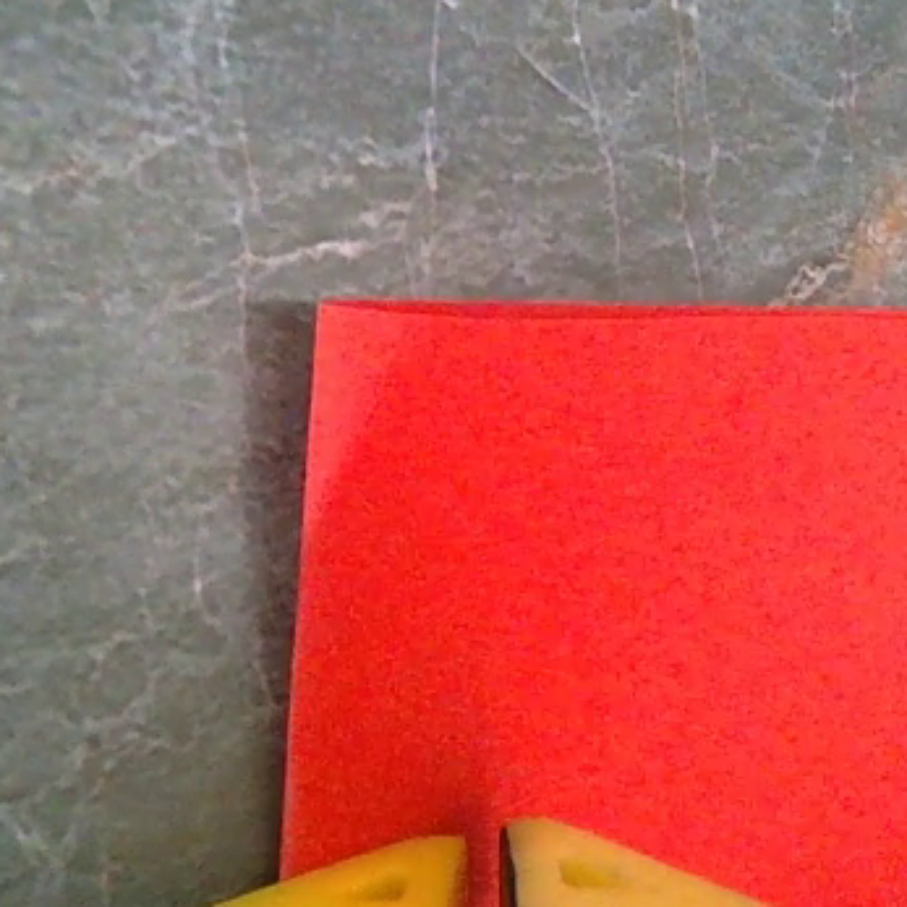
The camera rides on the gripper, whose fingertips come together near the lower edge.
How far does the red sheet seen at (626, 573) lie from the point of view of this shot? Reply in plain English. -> The red sheet seen at (626, 573) sits 9.9 centimeters from the camera.
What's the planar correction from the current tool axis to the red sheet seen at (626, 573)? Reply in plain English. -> Aligning the claw with the red sheet seen at (626, 573) in the end effector's frame takes 1.5 centimeters right and 2.2 centimeters up.
